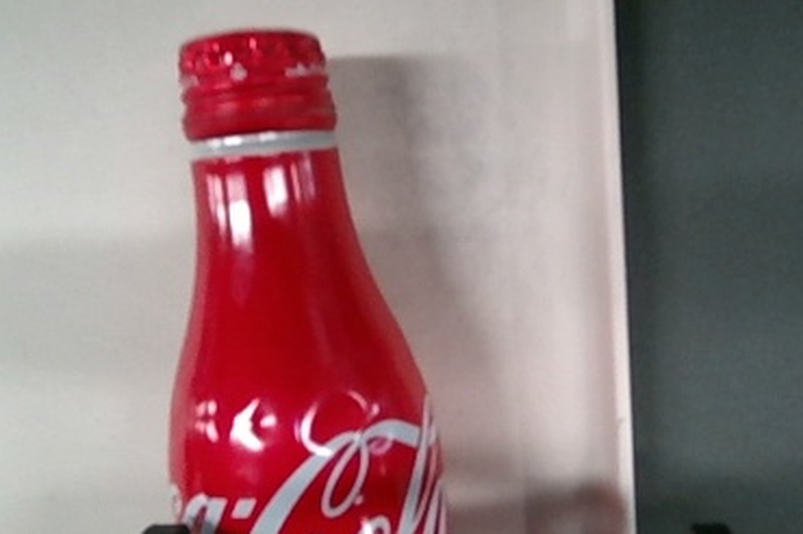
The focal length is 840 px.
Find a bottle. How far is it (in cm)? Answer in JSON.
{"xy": [307, 474], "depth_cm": 14.0}
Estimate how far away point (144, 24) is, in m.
0.190
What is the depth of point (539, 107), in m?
0.184
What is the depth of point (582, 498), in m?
0.193
